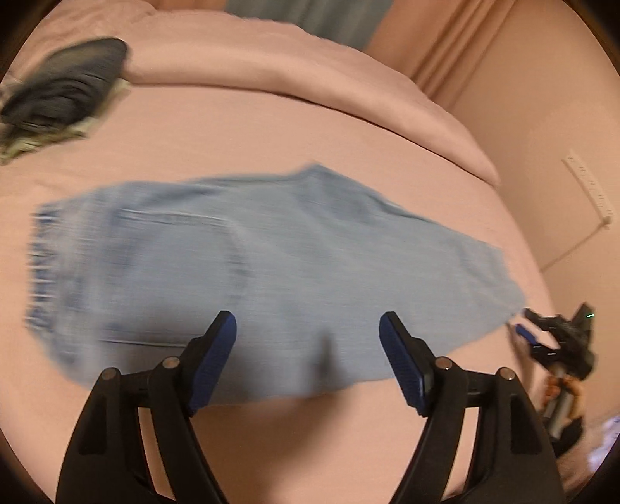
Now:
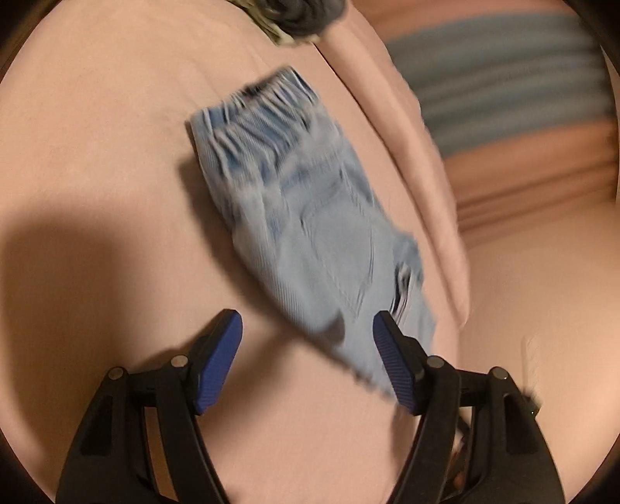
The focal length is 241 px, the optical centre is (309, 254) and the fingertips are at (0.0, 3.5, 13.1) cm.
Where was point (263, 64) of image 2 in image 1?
[73, 181]
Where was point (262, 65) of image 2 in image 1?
[71, 183]
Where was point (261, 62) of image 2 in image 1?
[70, 180]
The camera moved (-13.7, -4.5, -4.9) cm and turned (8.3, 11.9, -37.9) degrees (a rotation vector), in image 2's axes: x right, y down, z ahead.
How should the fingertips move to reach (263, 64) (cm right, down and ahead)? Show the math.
In image 1: (73, 181)
Lens distortion: too large to triangulate
Estimated depth ~ 14.5 cm
Right of the camera ~ -3.7 cm
Down from the camera ~ -15.2 cm
From the fingertips = (right, down, depth) - fingertips = (-3.7, -15.2, 14.5) - (0.0, 3.5, 13.1) = (-3.7, -18.7, 1.4) cm
Between the fingers? no
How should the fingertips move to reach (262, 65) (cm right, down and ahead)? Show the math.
In image 1: (71, 183)
Lens distortion: too large to triangulate
Estimated depth ~ 14.4 cm
Right of the camera ~ -3.7 cm
Down from the camera ~ -15.0 cm
From the fingertips = (right, down, depth) - fingertips = (-3.7, -15.0, 14.4) - (0.0, 3.5, 13.1) = (-3.7, -18.5, 1.3) cm
Between the fingers? no
